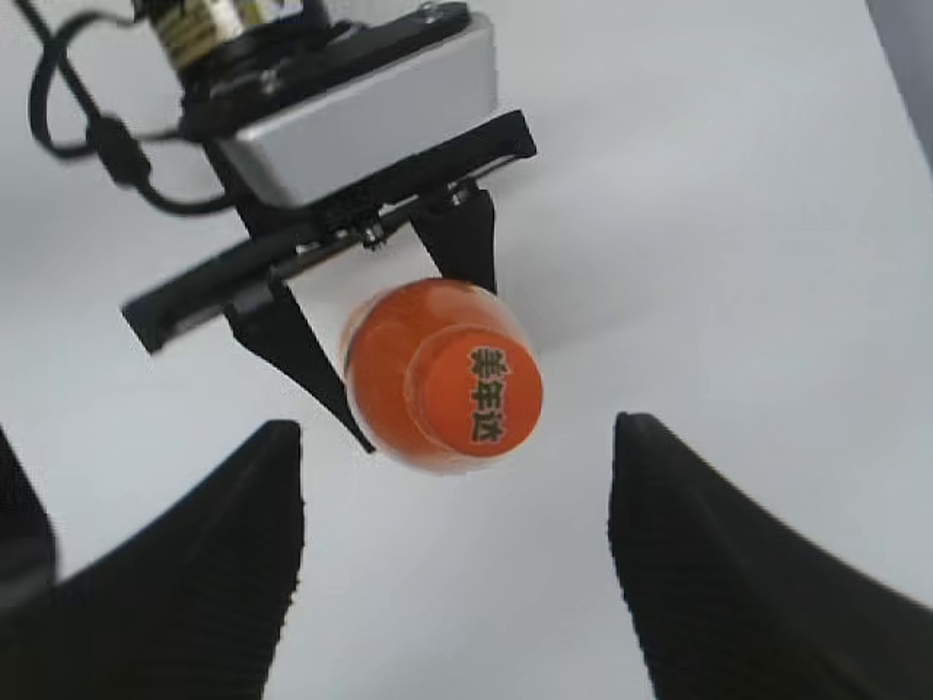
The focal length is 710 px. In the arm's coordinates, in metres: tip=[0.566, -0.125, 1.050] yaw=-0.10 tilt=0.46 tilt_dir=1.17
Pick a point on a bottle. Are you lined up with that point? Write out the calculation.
Bottle: pixel (445, 390)
Going straight down, the gripper lands at: (430, 433)
Gap right in the image ≈ 0.003 m
Gap up in the image ≈ 0.010 m
Image right, in the arm's axes = (cos(yaw), sin(yaw)) = (cos(-0.10), sin(-0.10)) = (0.995, -0.100)
Image up, in the arm's axes = (-sin(yaw), cos(yaw)) = (0.100, 0.995)
Move = gap right · image right + gap up · image up = 0.003 · (0.995, -0.100) + 0.010 · (0.100, 0.995) = (0.004, 0.010) m
New position = tip + move = (0.566, -0.125) + (0.004, 0.010) = (0.570, -0.115) m
Length of the move = √(0.004² + 0.010²) = 0.011 m
Lined up (within 0.02 m)? 0.011 < 0.02, so yes
